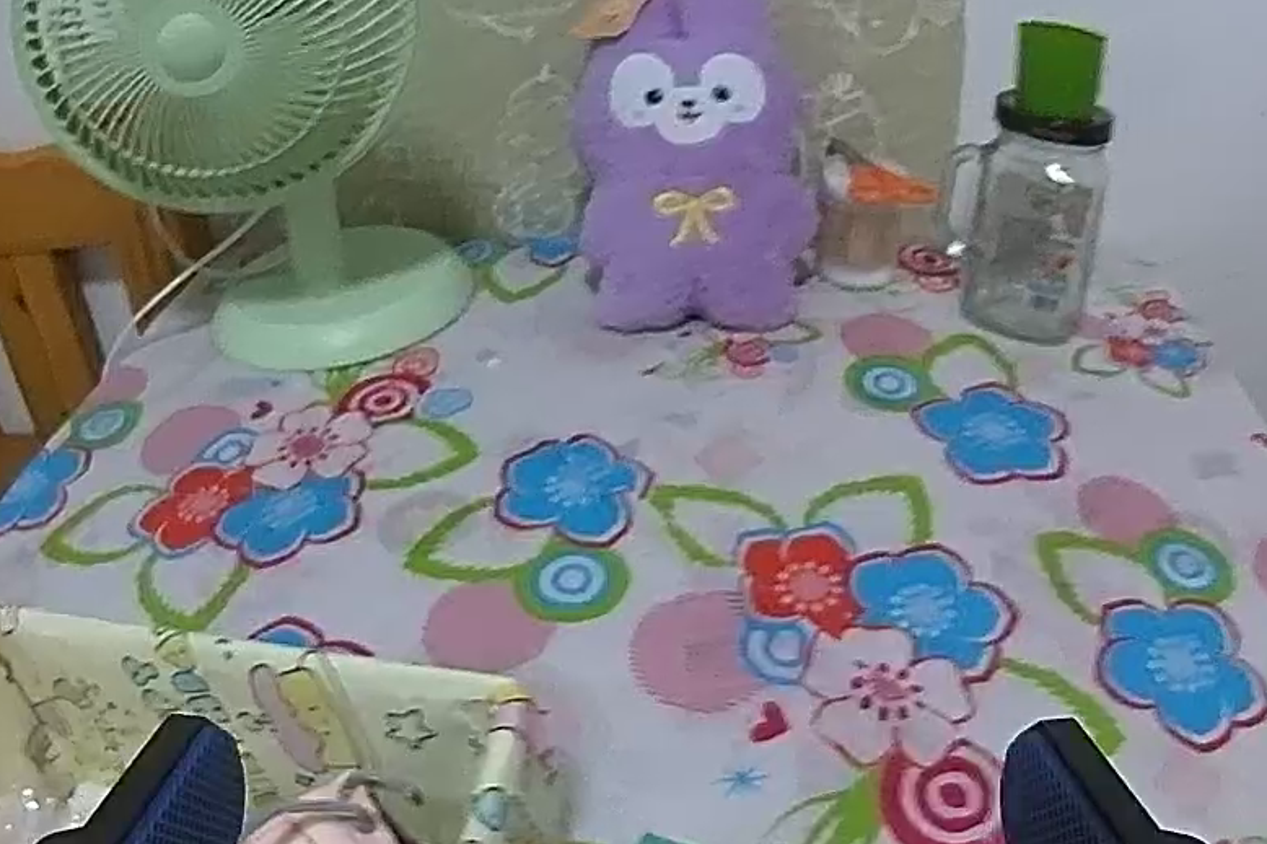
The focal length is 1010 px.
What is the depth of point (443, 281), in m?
0.642
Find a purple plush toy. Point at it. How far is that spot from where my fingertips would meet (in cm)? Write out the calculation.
Where the fingertips would meet: pixel (625, 727), depth ≈ 12.9 cm
Purple plush toy: pixel (686, 111), depth ≈ 57.1 cm
Ahead = object depth - fingertip depth = 57.1 - 12.9 = 44.2 cm
Right of the fingertips ≈ 4.0 cm
Down from the fingertips ≈ -23.7 cm
Distance = sqrt(ahead^2 + right^2 + down^2) = sqrt(44.2^2 + 4.0^2 + (-23.7)^2) = 50.3 cm
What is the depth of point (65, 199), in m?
0.695
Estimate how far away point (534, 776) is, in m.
0.252
